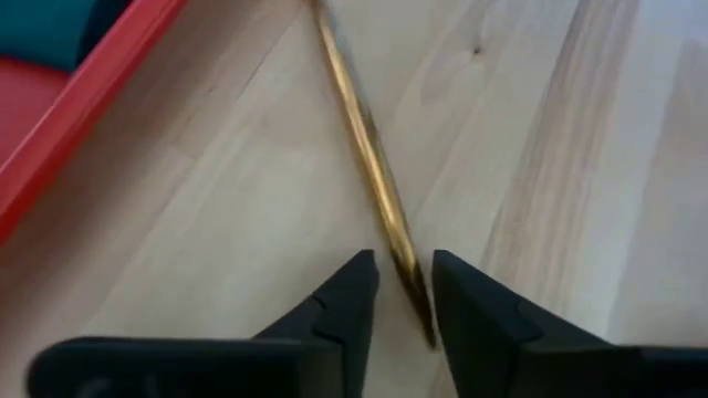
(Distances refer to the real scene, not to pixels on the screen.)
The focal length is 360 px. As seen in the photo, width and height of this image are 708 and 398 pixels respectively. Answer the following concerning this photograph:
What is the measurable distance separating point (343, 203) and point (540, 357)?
0.065 metres

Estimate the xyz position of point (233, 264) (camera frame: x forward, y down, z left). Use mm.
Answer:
(96, 17, 33)

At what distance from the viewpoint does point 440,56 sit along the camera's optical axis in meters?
0.117

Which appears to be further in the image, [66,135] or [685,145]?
[685,145]

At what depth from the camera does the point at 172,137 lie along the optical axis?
4.02 inches

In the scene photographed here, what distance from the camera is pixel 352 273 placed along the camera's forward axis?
85 millimetres

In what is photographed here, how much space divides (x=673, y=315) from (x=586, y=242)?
0.032m

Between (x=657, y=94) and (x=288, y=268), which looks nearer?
(x=288, y=268)

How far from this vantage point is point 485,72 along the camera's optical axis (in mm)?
116

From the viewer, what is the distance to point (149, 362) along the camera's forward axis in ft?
0.115

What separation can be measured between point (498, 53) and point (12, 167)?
5.38 inches

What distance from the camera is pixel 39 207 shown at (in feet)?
0.308

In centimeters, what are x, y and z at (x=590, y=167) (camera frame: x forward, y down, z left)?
(11.1, -1.1, -7.3)

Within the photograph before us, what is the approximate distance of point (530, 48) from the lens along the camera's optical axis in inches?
4.74

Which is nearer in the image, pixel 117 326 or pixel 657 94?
pixel 117 326

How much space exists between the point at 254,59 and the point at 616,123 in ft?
0.388

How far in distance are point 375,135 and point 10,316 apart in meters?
0.105

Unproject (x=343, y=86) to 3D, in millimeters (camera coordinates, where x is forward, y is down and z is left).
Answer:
(111, -36, 4)

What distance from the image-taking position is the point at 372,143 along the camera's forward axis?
107 millimetres

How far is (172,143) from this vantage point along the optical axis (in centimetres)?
10.2

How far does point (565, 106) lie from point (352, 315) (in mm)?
99
